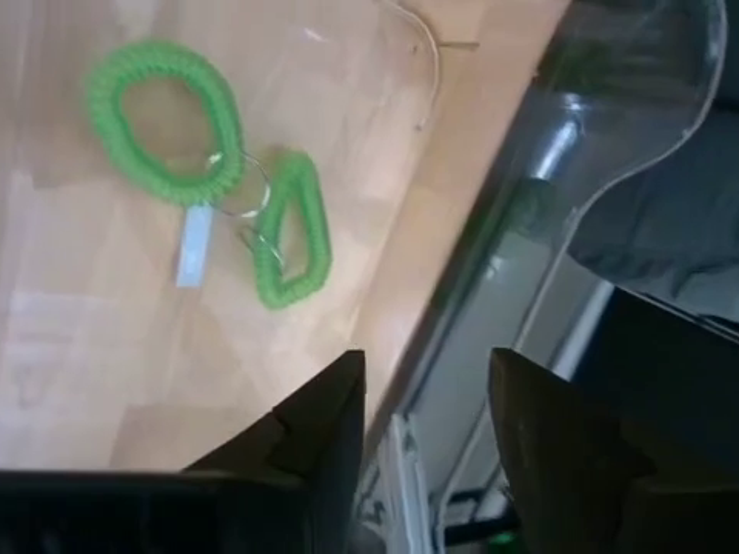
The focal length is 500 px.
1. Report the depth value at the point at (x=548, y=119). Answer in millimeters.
272
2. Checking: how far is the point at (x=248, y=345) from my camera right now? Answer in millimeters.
225
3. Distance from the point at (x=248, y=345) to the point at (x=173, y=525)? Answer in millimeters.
194
